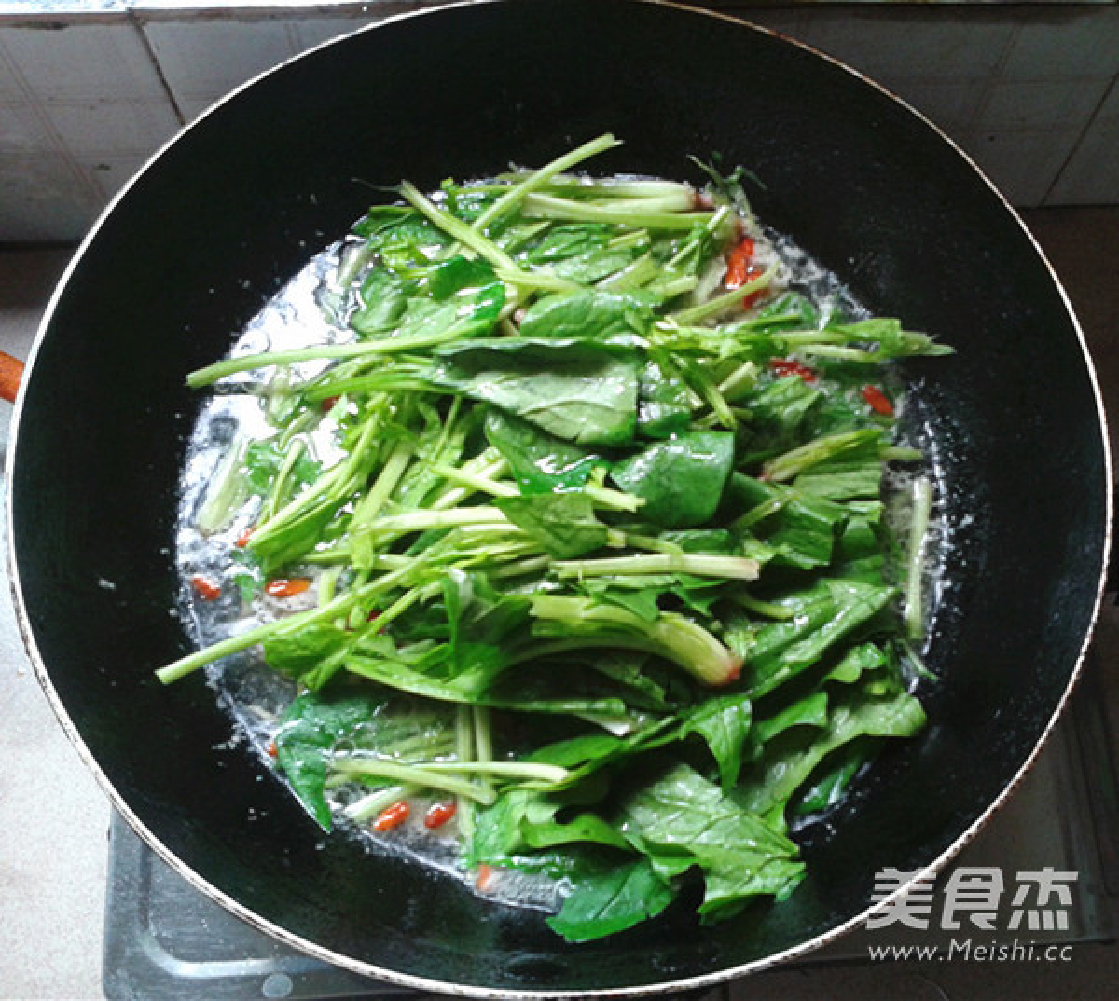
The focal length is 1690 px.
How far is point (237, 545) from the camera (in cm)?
55.5
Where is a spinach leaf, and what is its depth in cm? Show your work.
Position in the image: (549, 384)
Opposite edges: (437, 358), (636, 405)
Size in pixels = √((636 − 437)² + (405 − 358)²) = 204 px
Physical size ≈ 6.0 cm
Distance from the camera = focal length × physical size / size in pixels = 1690 × 6.0 / 204 = 49.7 cm
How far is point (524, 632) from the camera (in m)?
0.481
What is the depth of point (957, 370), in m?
0.571
